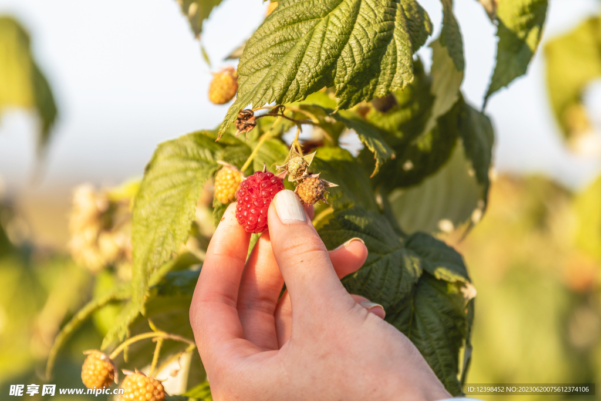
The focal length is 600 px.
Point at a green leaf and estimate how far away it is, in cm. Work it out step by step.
Pixel: (167, 204)
Edges: (131, 312), (198, 132)
Size in pixels = sqrt((198 - 131)^2 + (312 - 132)^2) = 192 px
Actual size: about 7.8 cm
Depth = focal length * actual size / size in pixels = 600 * 7.8 / 192 = 24.4 cm
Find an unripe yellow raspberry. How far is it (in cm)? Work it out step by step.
Pixel: (227, 183)
Edges: (223, 203), (231, 165)
Size in pixels = sqrt((231 - 223)^2 + (203 - 165)^2) = 39 px
Actual size: about 1.5 cm
Depth = focal length * actual size / size in pixels = 600 * 1.5 / 39 = 23.1 cm
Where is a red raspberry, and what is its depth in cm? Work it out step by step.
Pixel: (256, 200)
Edges: (246, 230), (266, 172)
Size in pixels = sqrt((266 - 246)^2 + (230 - 172)^2) = 61 px
Actual size: about 2.1 cm
Depth = focal length * actual size / size in pixels = 600 * 2.1 / 61 = 20.7 cm
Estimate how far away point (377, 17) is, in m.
0.219
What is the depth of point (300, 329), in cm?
18.8
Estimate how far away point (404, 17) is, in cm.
22.3
